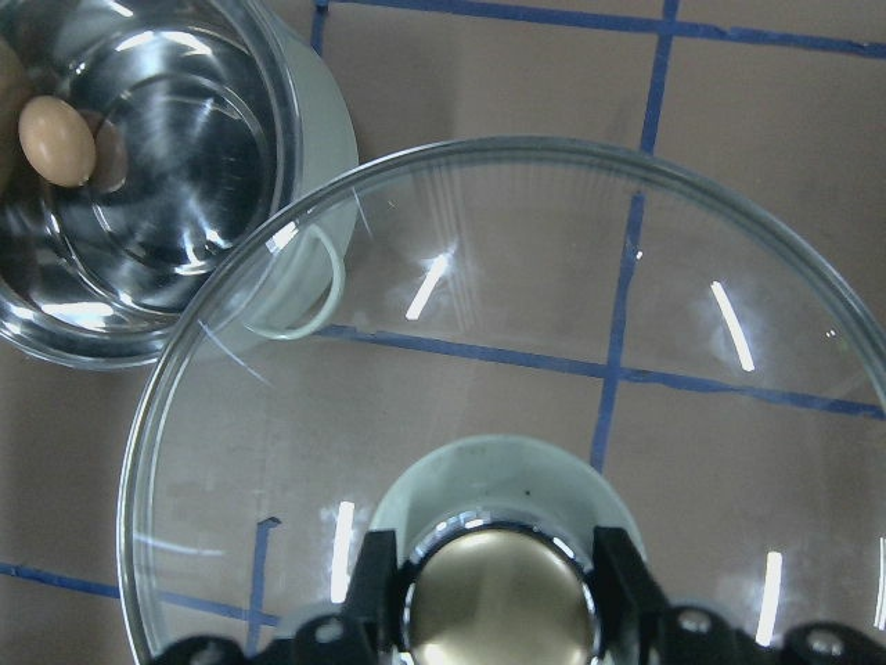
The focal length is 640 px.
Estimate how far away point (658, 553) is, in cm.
47.2
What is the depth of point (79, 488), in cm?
51.7
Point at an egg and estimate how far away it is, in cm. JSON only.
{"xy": [57, 139], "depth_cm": 41.0}
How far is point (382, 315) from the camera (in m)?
0.459
